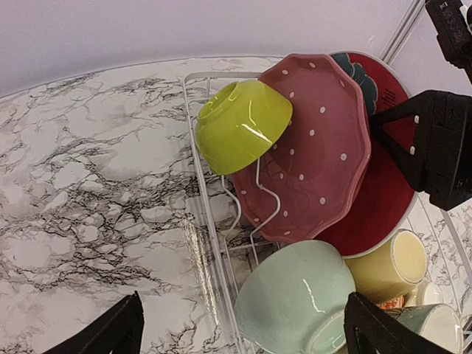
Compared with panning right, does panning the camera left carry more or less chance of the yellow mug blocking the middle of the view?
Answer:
less
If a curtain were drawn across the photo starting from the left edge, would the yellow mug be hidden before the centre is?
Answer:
no
